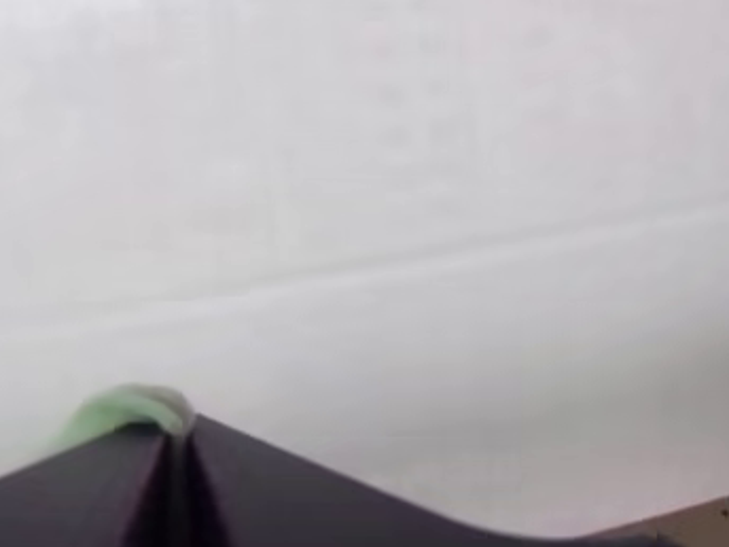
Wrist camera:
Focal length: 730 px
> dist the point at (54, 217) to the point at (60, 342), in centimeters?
~9.4 cm.
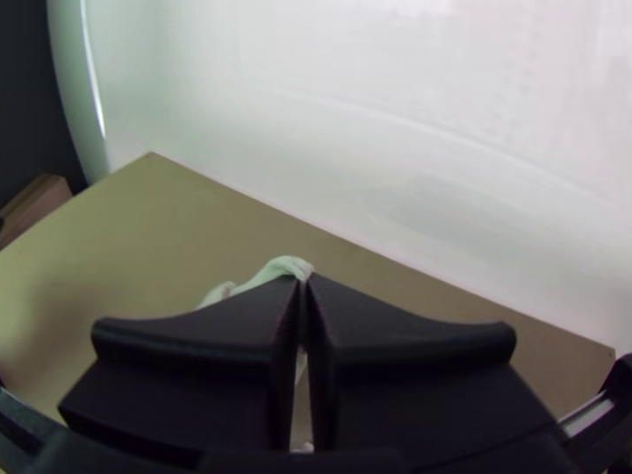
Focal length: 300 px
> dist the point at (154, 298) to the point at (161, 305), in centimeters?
~1.8 cm.
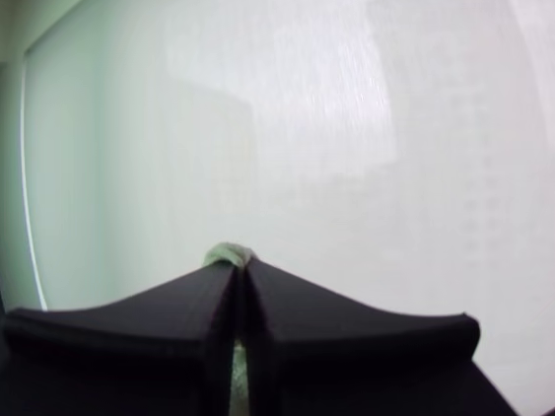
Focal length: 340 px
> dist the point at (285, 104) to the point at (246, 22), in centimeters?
~17.7 cm.
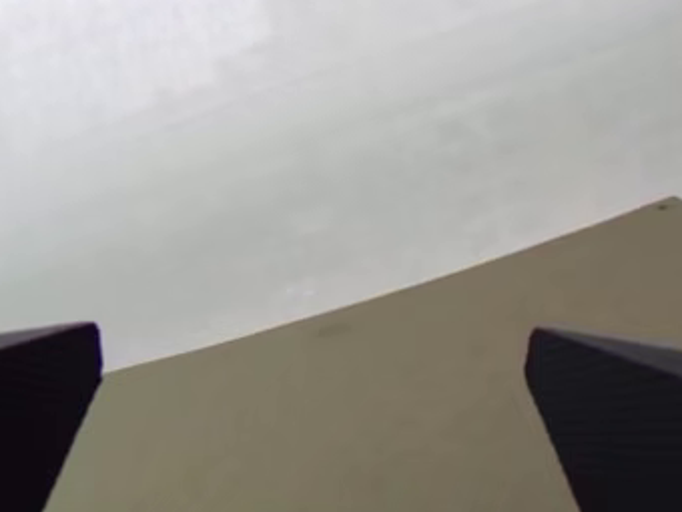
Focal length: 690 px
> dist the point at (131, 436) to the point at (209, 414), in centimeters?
~6.1 cm.
